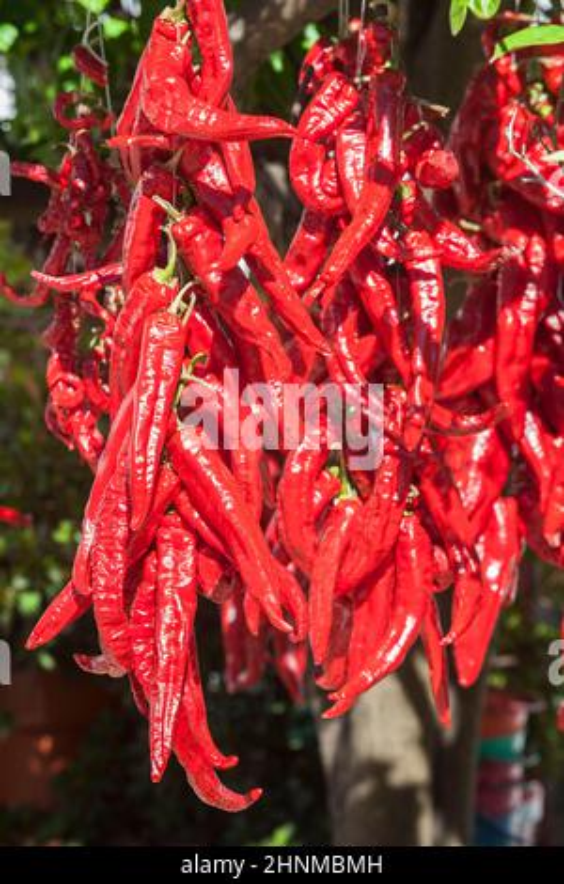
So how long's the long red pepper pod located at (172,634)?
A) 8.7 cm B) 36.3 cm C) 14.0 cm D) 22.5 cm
C)
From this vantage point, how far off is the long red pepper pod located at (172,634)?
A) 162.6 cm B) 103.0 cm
B)
